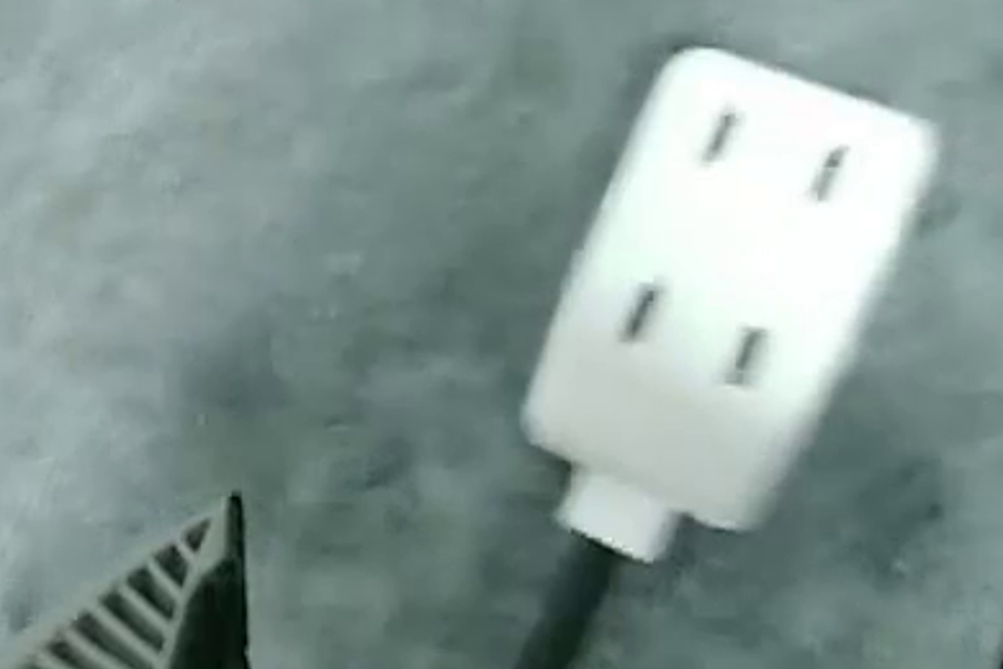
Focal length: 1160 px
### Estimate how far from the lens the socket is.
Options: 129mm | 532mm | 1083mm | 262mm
129mm

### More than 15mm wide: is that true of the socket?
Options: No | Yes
Yes

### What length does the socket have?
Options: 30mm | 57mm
57mm

